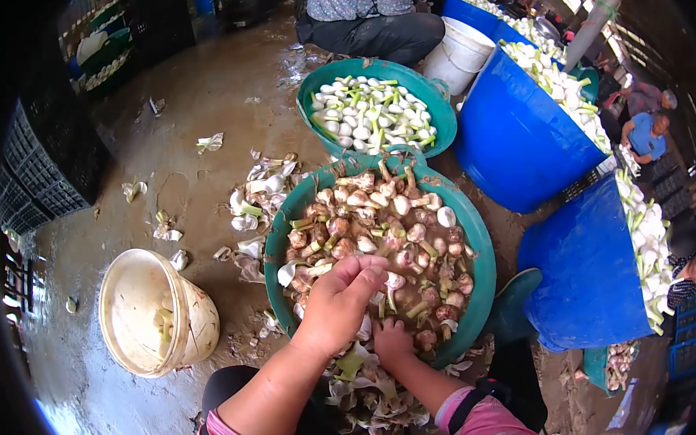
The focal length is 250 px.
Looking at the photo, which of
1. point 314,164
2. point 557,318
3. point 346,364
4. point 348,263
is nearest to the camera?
point 348,263

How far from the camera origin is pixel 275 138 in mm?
864

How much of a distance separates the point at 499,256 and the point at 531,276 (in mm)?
182

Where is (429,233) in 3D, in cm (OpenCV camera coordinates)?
(20.8, 4.1, 60.2)

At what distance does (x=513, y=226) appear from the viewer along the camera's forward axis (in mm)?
794

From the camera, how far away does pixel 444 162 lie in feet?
3.074

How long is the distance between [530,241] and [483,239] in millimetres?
324

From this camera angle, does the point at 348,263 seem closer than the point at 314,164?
Yes

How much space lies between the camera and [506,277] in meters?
0.725

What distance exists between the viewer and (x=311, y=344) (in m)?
0.184

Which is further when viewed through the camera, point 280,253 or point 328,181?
point 328,181

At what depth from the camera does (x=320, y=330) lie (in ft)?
0.617

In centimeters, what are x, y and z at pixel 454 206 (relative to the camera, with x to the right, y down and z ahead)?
(29.4, -3.3, 63.0)

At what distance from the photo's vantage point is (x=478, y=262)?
22.40 inches

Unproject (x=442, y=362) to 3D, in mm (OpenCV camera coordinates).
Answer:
(192, 303, 417)

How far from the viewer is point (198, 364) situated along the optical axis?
0.489 metres

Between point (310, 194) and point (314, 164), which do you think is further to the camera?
point (314, 164)

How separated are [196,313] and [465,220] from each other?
2.322 feet

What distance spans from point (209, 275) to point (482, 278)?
752 millimetres

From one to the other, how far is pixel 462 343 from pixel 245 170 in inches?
32.47

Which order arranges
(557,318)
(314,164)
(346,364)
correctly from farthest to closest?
(314,164), (557,318), (346,364)

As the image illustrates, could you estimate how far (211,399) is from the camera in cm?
22.5

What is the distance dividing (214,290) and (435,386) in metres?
0.602
